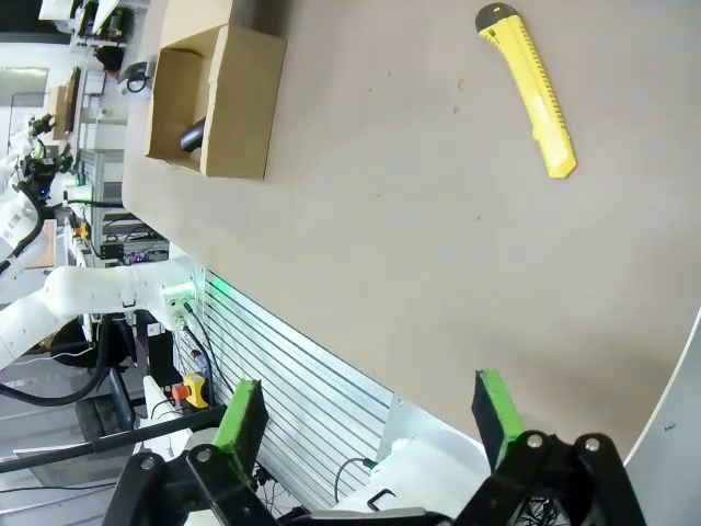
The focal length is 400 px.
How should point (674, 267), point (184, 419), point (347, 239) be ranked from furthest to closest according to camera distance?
point (184, 419) → point (347, 239) → point (674, 267)

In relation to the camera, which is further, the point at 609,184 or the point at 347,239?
the point at 347,239

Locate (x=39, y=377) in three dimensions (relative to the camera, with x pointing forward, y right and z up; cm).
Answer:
(314.2, -324.8, -111.1)

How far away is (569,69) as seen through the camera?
0.23 m

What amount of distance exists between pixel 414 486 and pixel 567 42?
1.479 ft

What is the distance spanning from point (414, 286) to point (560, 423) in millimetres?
172

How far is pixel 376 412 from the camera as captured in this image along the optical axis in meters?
0.57

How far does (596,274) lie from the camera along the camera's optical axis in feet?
0.79

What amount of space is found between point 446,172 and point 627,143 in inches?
5.82

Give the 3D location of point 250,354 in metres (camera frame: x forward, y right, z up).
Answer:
(0.818, -0.215, -0.178)

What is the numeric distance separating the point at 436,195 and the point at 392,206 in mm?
47

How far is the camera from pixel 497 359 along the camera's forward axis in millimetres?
298

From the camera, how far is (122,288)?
2.713 ft

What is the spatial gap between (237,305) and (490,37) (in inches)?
28.55

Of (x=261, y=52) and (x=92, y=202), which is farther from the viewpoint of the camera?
(x=92, y=202)

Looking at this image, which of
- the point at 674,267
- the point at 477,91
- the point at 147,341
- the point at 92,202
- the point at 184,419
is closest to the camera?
the point at 674,267

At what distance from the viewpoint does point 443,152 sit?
313 mm

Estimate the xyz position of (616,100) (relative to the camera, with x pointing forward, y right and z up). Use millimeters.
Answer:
(211, 182, 117)

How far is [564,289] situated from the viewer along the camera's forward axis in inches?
10.11

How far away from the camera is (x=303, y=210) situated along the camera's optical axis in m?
0.44

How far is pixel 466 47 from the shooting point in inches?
11.12

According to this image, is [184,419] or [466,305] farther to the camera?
[184,419]

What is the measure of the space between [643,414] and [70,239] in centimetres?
303.3
